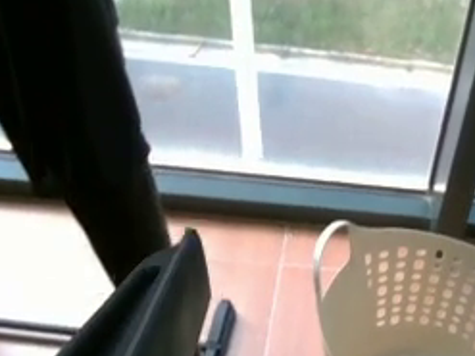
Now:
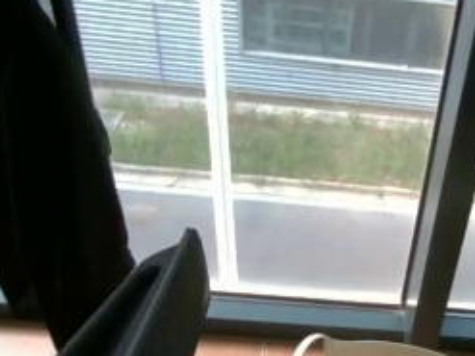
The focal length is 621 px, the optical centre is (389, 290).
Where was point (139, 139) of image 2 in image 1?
[157, 4]
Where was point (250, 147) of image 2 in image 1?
[274, 14]
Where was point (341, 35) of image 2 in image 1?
out of view
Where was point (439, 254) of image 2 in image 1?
[470, 140]
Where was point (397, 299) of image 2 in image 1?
[424, 184]
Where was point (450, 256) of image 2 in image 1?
out of view
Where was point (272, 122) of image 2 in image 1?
out of view
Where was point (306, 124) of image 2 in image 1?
out of view
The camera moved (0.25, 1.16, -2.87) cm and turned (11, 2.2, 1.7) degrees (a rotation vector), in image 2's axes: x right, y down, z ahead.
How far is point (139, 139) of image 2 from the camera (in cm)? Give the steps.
Match in image 1: (157, 4)
Lens distortion: small
Corrected for the turn = (157, 4) rotated by (-11, -2.2, -1.7) degrees = (139, 142)
Shift in y = 142 − 139 = 3 px, too small to triangulate
Estimated depth ≈ 125.3 cm
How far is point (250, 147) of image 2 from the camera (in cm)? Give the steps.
Match in image 1: (274, 14)
Lens distortion: small
Corrected for the turn = (274, 14) rotated by (-11, -2.2, -1.7) degrees = (251, 149)
Shift in y = 149 − 147 = 2 px, too small to triangulate
Estimated depth ≈ 127.5 cm
